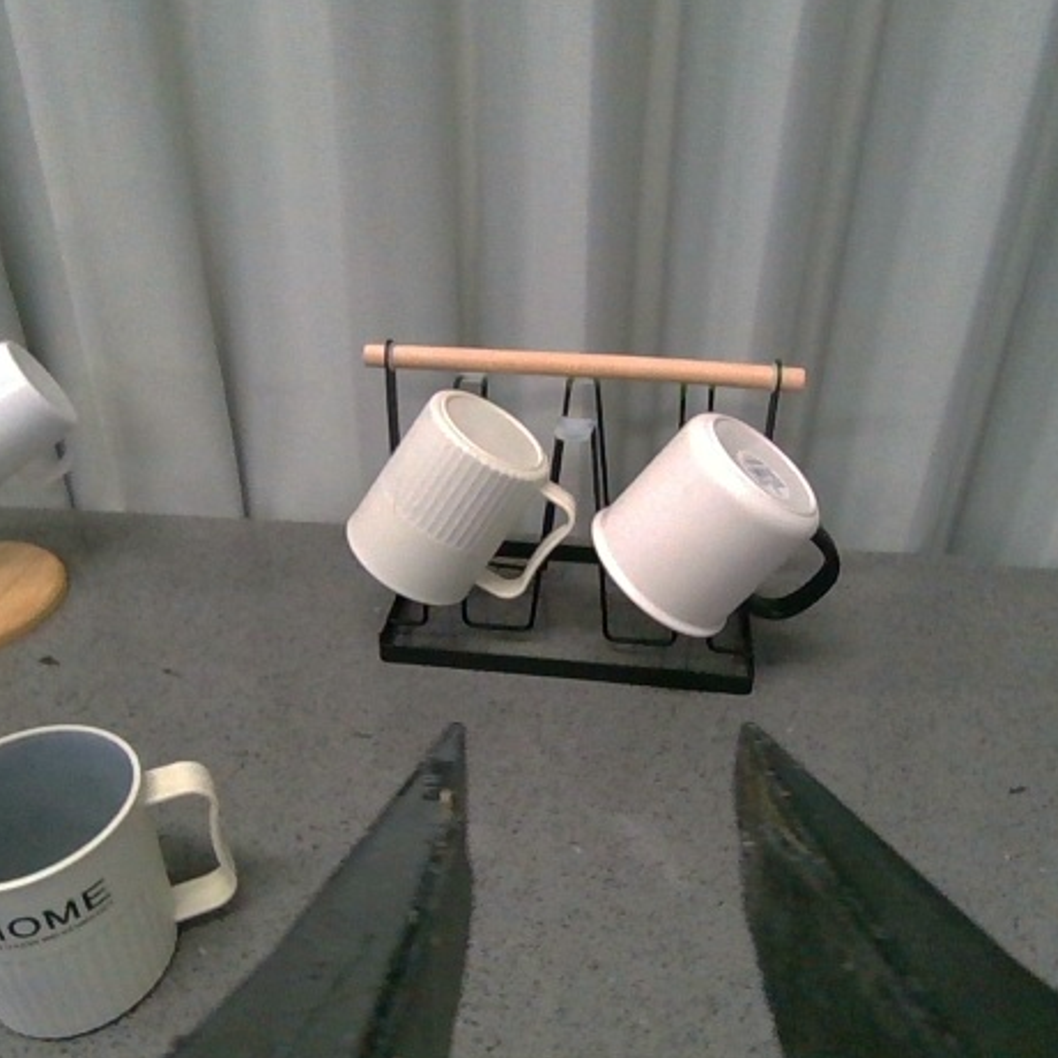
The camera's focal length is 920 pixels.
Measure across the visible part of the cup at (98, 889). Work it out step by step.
Real size ~ 11.8 cm
Edge pixels: (2, 736), (158, 983)
Apparent size = sqrt((158 - 2)**2 + (983 - 736)**2) = 292 px
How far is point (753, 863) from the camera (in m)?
0.09
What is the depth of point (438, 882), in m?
0.08
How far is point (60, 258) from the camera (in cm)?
62.9
